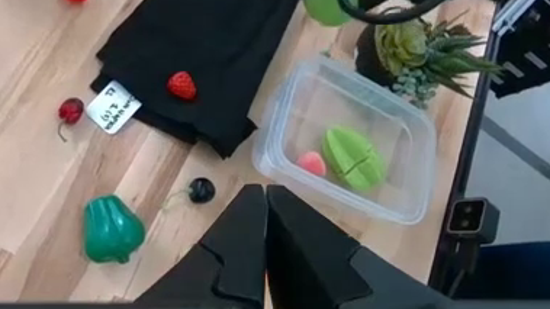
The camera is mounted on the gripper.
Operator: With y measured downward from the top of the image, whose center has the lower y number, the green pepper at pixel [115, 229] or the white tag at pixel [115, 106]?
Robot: the white tag
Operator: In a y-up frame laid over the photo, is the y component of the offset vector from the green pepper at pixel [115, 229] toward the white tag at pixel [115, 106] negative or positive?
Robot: positive
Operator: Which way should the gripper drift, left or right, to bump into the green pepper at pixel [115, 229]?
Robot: left
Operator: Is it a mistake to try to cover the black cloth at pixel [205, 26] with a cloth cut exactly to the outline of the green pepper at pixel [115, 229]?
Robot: yes
